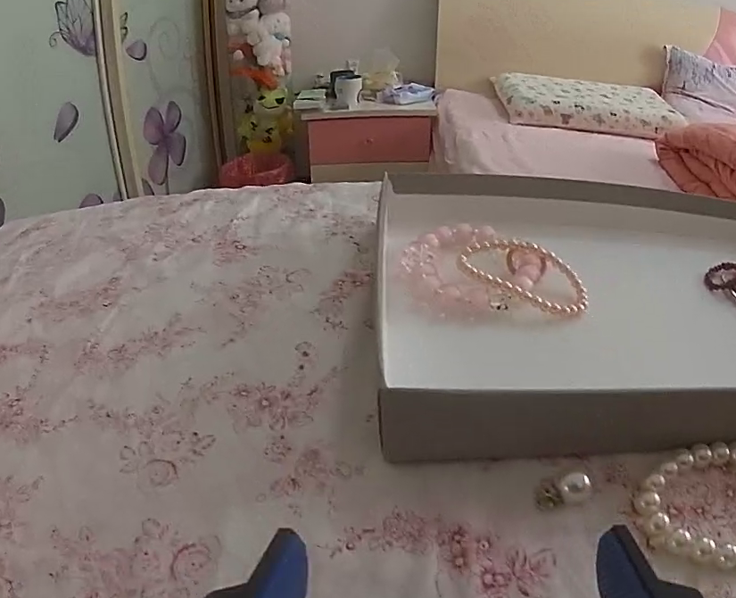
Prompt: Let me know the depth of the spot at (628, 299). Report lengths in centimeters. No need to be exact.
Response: The depth is 28 centimeters.

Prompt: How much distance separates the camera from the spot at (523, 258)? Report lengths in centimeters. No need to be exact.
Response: Looks like 29 centimeters.

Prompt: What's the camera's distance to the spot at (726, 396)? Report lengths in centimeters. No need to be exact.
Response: Roughly 16 centimeters.

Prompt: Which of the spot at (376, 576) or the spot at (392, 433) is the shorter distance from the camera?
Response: The spot at (376, 576) is closer.

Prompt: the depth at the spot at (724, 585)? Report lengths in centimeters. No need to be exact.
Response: Its depth is about 13 centimeters.

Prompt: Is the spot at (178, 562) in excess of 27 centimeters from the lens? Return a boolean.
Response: False

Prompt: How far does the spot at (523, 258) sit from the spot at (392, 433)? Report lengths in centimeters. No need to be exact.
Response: Approximately 15 centimeters.

